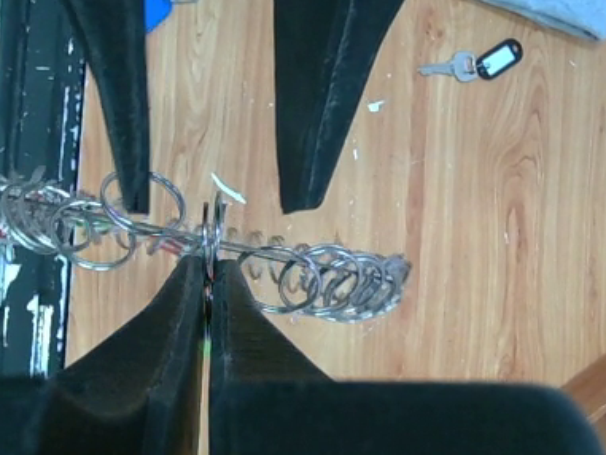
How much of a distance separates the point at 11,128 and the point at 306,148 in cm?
36.2

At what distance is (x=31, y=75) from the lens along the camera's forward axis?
0.42m

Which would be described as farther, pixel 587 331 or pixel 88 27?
pixel 587 331

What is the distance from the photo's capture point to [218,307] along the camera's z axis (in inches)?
4.35

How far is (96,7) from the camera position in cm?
8.8

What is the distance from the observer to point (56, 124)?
0.42 m

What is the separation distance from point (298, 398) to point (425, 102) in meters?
0.50

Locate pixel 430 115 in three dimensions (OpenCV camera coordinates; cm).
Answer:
(10.3, -9.2, 51.5)

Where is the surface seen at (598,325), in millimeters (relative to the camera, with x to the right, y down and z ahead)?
(257, 85, 574)

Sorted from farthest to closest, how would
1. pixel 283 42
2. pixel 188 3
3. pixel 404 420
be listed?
1. pixel 188 3
2. pixel 283 42
3. pixel 404 420

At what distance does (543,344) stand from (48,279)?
41.1cm

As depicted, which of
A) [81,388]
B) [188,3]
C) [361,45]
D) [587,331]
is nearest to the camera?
[81,388]

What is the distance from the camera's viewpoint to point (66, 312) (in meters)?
0.43

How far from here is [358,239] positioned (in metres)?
0.50

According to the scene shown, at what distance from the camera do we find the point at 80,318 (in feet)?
1.42

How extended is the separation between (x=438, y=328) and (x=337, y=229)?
11.9cm

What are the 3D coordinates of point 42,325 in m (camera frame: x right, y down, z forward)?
(-0.185, 0.070, 0.426)

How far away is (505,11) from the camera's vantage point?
0.53 metres

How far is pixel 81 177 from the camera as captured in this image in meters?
0.43

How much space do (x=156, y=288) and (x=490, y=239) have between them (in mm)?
279

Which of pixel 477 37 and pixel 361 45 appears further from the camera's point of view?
pixel 477 37

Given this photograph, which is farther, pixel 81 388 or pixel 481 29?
pixel 481 29

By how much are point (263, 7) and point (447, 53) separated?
6.29 inches
